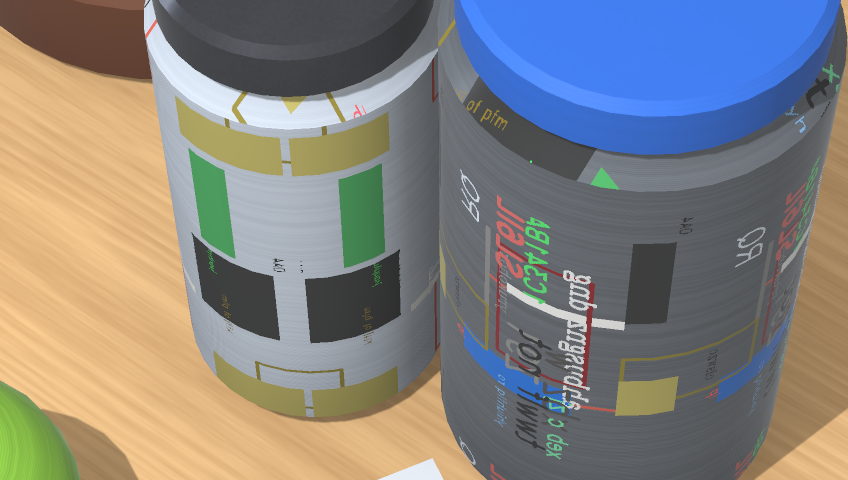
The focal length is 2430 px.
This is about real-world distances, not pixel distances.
(1) What distance separates pixel (437, 245) from pixel (687, 462)?
Solution: 72 mm
(2) What is the distance between pixel (639, 137) and pixel (569, 113), measured point to point?
Solution: 13 mm
(3) Check whether the distance from the camera to pixel (437, 245) exceeds 300 mm. Write 1 for yes and 0 for no.
Solution: 1
(4) Depth estimate for pixel (29, 34), please.
Solution: 621 mm
(5) How far from the camera would you say pixel (569, 113) is?
Solution: 429 mm
(6) How far does pixel (574, 476) lie from the point of view of this shot?
Solution: 525 mm
(7) Give the depth of pixel (639, 137) relative to the camera.
Solution: 430 mm
(8) distance camera pixel (687, 462)
Solution: 523 mm
